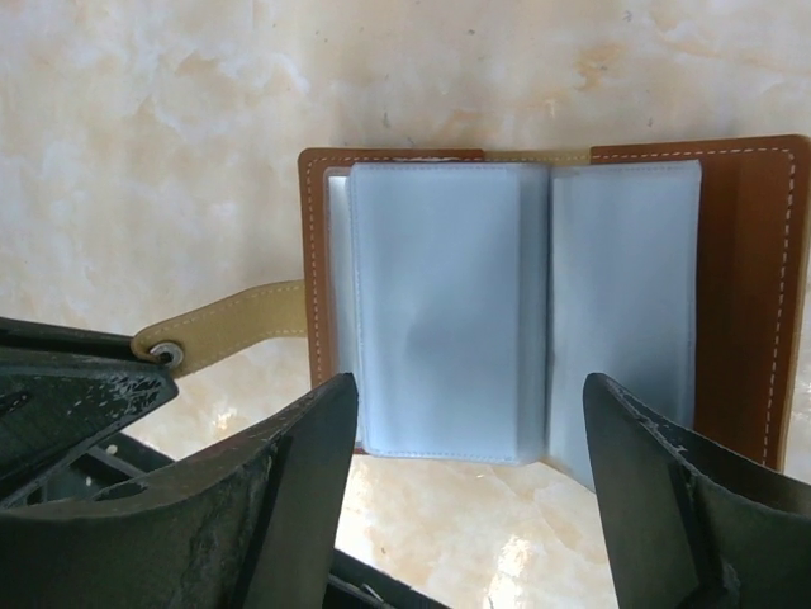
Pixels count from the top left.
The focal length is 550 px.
Input: Which way is the tan strap at x=254, y=316 from the fingertips, left or right, and how far?
Output: left 2.8 inches
Input: Tell me the along-axis distance from the gripper's tips to the tan strap at x=254, y=316.
Output: about 1.3 inches
